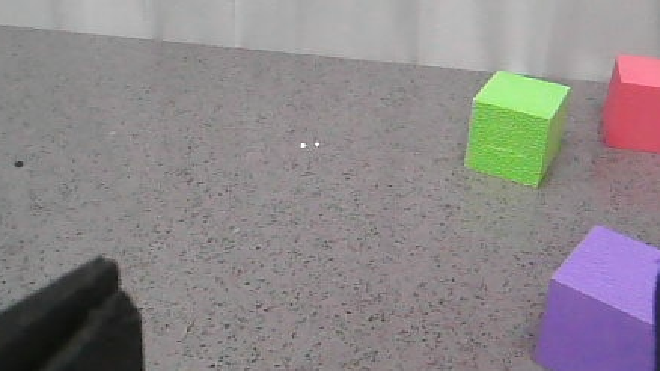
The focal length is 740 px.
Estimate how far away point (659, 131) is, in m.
0.60
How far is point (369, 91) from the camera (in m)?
0.68
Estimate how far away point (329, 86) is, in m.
0.69
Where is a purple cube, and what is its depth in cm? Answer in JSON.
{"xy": [598, 343], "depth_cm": 37.1}
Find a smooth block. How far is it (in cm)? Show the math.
Position in the image: (654, 92)
Endpoints: (645, 149), (658, 58)
Apparent size = sqrt((658 - 645)^2 + (149 - 58)^2) = 92 px
Physical size ≈ 7.9 cm
Distance from the camera = focal length * physical size / apparent size = 740 * 7.9 / 92 = 63.5 cm
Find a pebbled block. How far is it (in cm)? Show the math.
Position in the image: (517, 122)
Endpoints: (503, 177), (528, 77)
Apparent size = sqrt((528 - 503)^2 + (177 - 77)^2) = 103 px
Physical size ≈ 8.1 cm
Distance from the camera = focal length * physical size / apparent size = 740 * 8.1 / 103 = 58.2 cm
